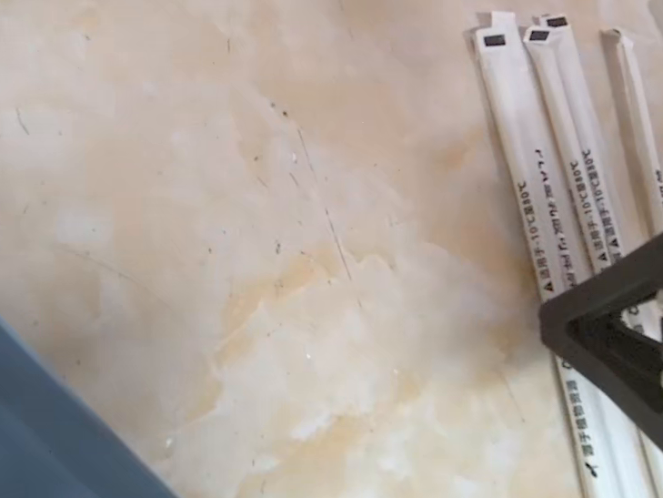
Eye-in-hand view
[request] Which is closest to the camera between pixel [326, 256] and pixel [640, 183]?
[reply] pixel [326, 256]
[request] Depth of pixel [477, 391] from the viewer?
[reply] approx. 235 millimetres
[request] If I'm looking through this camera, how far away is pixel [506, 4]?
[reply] approx. 314 millimetres
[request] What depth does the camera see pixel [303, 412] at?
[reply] approx. 198 millimetres
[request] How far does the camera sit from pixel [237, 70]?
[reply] approx. 224 millimetres
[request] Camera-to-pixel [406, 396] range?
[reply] approx. 220 millimetres
